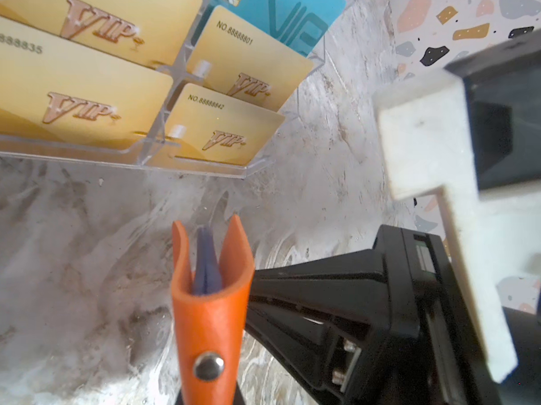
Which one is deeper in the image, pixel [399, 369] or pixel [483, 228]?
Pixel [399, 369].
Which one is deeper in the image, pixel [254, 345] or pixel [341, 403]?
Pixel [254, 345].
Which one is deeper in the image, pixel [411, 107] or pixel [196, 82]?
Pixel [196, 82].
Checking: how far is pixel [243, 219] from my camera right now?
Close to 0.240 m.
